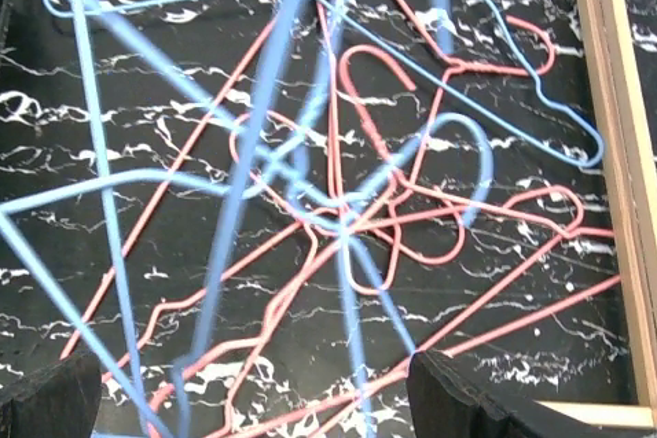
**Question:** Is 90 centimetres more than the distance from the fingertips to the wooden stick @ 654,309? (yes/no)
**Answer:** Yes.

